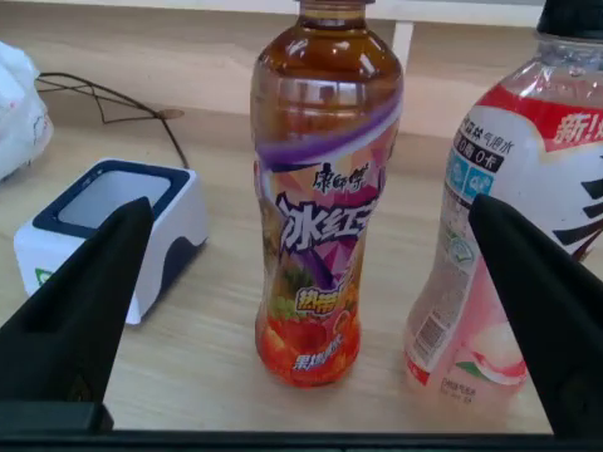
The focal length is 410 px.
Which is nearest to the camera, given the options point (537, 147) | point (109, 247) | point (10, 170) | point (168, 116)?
point (109, 247)

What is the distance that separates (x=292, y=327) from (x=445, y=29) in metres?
0.409

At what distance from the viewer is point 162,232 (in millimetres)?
284

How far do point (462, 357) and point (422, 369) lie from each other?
0.027 meters

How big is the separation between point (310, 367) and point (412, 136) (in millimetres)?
405

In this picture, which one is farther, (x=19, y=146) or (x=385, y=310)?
(x=19, y=146)

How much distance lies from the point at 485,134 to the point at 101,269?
143 mm

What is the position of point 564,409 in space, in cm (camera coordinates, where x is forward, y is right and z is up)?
(8.2, 5.1, -3.6)

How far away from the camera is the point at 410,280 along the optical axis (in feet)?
1.080

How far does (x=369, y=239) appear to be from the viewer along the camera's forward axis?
1.212 ft

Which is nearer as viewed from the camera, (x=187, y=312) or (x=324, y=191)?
(x=324, y=191)

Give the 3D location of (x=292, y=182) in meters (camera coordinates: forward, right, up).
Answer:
(0.161, -0.004, 0.017)

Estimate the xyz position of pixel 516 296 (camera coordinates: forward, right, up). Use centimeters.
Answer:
(9.9, 5.1, -1.7)

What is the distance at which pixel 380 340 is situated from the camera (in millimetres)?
282

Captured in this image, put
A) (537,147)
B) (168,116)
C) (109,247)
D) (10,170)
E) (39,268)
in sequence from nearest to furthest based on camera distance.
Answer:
(109,247) < (537,147) < (39,268) < (10,170) < (168,116)

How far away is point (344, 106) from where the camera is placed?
14.6 cm

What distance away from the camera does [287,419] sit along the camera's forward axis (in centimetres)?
23.4

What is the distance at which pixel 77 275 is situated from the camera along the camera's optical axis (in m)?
0.085

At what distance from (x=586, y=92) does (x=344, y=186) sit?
0.292 ft

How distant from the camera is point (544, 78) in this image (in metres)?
0.153

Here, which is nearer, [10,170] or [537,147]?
[537,147]

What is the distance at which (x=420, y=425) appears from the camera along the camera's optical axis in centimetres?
23.7

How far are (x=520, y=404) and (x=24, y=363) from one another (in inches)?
10.77
